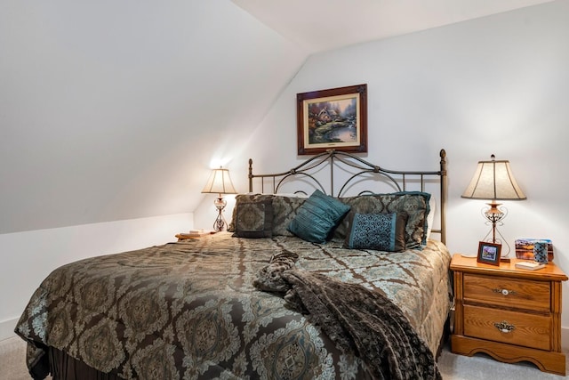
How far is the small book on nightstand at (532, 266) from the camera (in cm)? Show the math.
Endpoints: (515, 264), (545, 266)
Real size ≈ 19.6 cm
Apparent size = √((545 - 515)² + (266 - 264)²) = 30 px
Focal length ≈ 360 px
Distance = focal length × real size / apparent size = 360 × 19.6 / 30 = 235.2 cm
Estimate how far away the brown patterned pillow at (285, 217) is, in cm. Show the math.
Endpoints: (289, 196), (289, 236)
Real size ≈ 34.6 cm
Apparent size = 236 - 196 = 40 px
Distance = focal length × real size / apparent size = 360 × 34.6 / 40 = 311.4 cm
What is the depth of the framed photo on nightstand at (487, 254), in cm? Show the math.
Endpoints: (477, 251), (500, 255)
Real size ≈ 16.1 cm
Apparent size = √((500 - 477)² + (255 - 251)²) = 23 px
Distance = focal length × real size / apparent size = 360 × 16.1 / 23 = 252.0 cm
